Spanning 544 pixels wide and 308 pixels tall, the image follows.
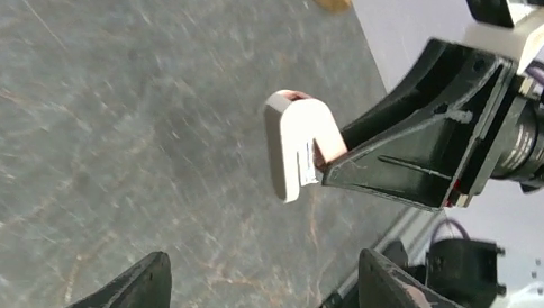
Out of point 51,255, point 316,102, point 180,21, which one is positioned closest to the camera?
point 316,102

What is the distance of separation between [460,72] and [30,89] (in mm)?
284

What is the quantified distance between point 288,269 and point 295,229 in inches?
1.82

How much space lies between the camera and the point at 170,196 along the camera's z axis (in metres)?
0.41

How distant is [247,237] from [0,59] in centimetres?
25.2

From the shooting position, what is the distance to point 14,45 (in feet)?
1.12

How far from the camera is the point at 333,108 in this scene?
0.66 metres

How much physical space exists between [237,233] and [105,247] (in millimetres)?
139

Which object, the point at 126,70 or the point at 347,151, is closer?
the point at 347,151

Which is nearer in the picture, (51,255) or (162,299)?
(162,299)

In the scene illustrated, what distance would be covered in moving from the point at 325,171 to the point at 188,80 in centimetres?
21.6

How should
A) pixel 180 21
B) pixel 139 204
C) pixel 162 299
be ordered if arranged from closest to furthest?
pixel 162 299 < pixel 139 204 < pixel 180 21

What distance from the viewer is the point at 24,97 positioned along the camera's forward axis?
1.102 feet

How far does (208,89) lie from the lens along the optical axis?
480mm

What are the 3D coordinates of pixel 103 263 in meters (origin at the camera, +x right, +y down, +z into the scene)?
(-0.121, 0.079, 0.343)

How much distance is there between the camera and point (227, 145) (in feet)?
1.57

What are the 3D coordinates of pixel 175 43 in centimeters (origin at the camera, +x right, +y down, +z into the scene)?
(-9.0, -10.2, 46.3)

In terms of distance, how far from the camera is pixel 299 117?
0.27 metres

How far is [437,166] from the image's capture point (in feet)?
1.02

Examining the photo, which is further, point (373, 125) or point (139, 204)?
point (139, 204)

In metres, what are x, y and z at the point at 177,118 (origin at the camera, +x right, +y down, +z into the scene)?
(-0.085, -0.031, 0.437)

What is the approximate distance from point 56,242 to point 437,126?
0.850 feet

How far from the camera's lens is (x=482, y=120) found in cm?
29.0
